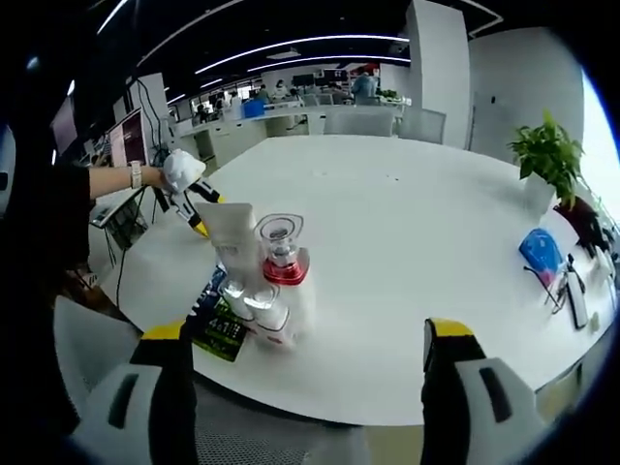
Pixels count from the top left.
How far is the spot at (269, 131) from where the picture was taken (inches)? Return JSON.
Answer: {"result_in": 113.5}
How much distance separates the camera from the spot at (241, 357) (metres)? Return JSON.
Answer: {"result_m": 0.219}
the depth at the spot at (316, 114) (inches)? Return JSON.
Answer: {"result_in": 83.1}
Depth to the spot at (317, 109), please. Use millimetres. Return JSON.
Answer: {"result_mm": 2383}
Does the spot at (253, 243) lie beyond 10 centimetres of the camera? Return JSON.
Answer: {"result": true}
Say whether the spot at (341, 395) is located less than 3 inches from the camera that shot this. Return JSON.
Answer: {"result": false}
